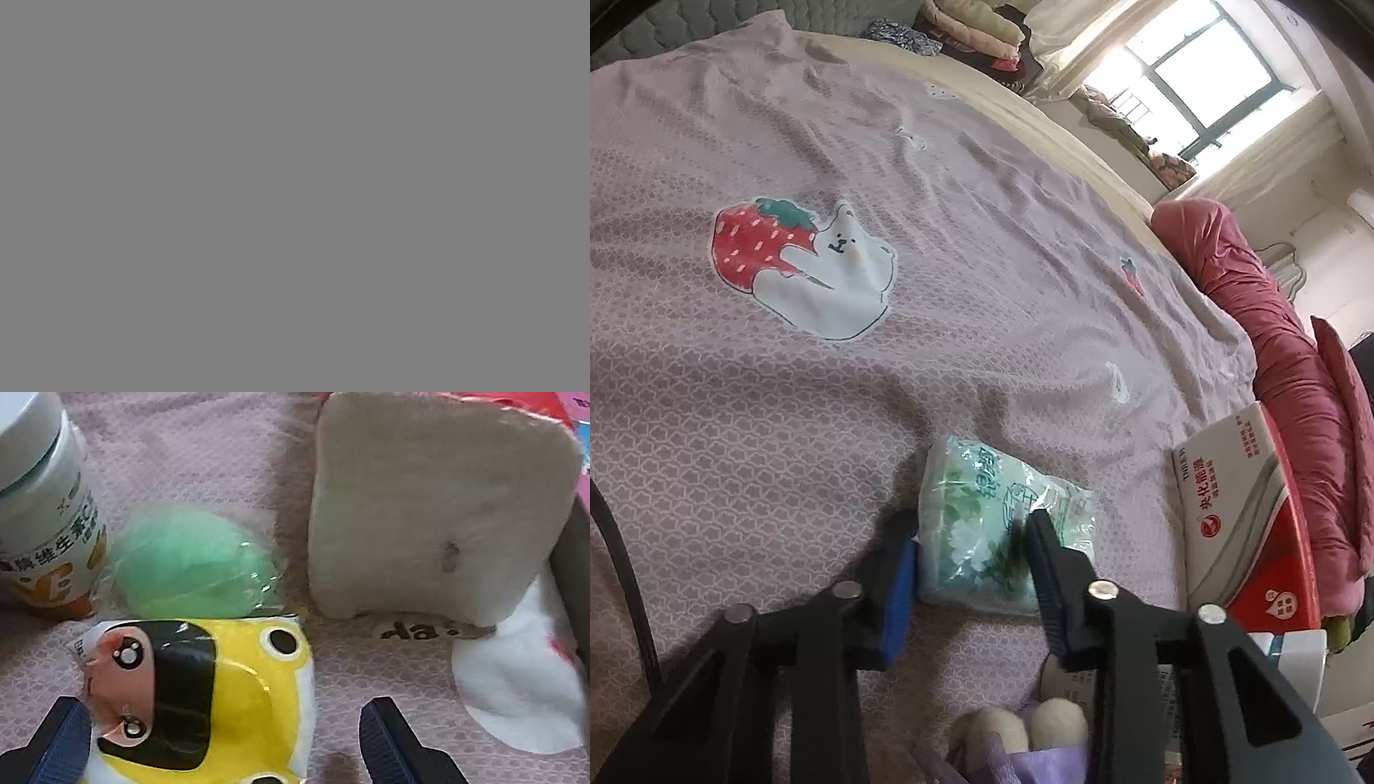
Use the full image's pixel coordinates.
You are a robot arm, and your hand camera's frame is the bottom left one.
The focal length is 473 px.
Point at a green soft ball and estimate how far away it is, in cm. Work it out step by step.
Position in the image: (194, 564)
Opposite edges: (109, 562), (275, 560)
Size in pixels = √((275 - 109)² + (562 - 560)²) = 166 px
Physical size ≈ 5.2 cm
Distance = focal length · physical size / size in pixels = 473 · 5.2 / 166 = 14.8 cm
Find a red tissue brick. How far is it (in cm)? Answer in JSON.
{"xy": [429, 424], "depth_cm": 10.0}
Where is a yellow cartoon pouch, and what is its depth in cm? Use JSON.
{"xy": [199, 730], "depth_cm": 11.4}
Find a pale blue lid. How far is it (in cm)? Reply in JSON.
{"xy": [1, 455], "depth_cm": 9.7}
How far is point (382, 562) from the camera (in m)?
0.140
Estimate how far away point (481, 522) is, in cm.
11.7
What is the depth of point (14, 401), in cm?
9.7
